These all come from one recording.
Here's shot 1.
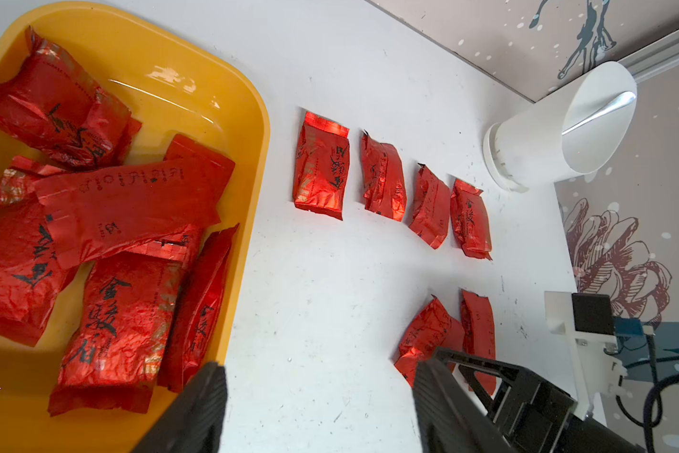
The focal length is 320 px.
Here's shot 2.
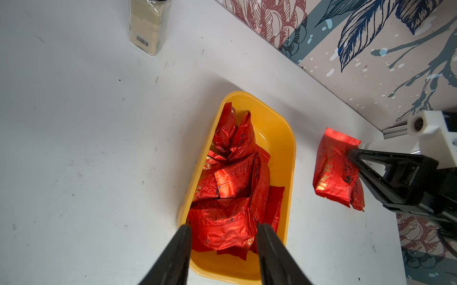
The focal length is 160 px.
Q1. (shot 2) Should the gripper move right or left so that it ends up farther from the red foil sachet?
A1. left

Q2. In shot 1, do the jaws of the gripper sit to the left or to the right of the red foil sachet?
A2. right

